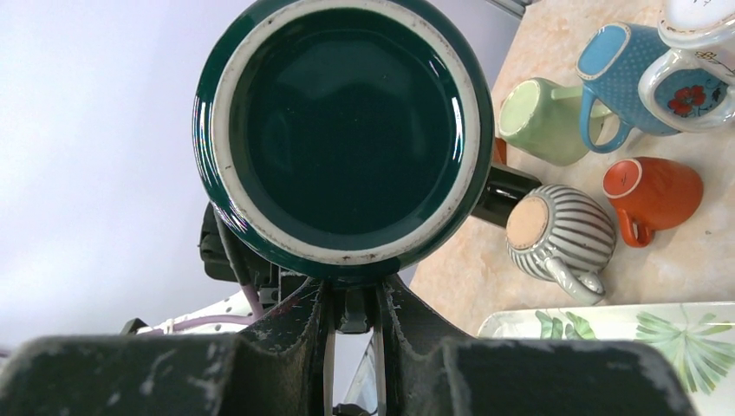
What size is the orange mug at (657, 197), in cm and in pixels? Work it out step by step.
Real size ≈ 6.9 cm
Edge pixels: (641, 156), (669, 228)
Size in pixels = sqrt((669 - 641)^2 + (228 - 156)^2) = 77 px
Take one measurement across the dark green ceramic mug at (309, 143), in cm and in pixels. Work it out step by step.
Real size ≈ 8.0 cm
Edge pixels: (206, 187), (481, 70)
Size in pixels = sqrt((481 - 206)^2 + (187 - 70)^2) = 299 px
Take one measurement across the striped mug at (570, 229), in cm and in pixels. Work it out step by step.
Real size ≈ 9.2 cm
Edge pixels: (544, 279), (588, 197)
Size in pixels = sqrt((588 - 544)^2 + (279 - 197)^2) = 93 px
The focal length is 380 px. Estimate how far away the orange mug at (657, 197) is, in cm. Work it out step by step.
Depth = focal length * real size / size in pixels = 380 * 6.9 / 77 = 34.1 cm
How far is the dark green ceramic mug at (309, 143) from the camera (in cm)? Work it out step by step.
Depth = focal length * real size / size in pixels = 380 * 8.0 / 299 = 10.2 cm
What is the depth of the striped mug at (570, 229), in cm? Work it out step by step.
Depth = focal length * real size / size in pixels = 380 * 9.2 / 93 = 37.6 cm
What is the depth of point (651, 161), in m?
0.318
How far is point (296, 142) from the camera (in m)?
0.097
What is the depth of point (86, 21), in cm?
60.5
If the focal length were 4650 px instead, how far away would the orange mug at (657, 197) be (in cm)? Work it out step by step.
Depth = focal length * real size / size in pixels = 4650 * 6.9 / 77 = 416.7 cm
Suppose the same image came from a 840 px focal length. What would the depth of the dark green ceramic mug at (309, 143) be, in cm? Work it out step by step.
Depth = focal length * real size / size in pixels = 840 * 8.0 / 299 = 22.5 cm
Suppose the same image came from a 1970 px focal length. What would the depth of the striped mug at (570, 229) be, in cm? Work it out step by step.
Depth = focal length * real size / size in pixels = 1970 * 9.2 / 93 = 194.9 cm
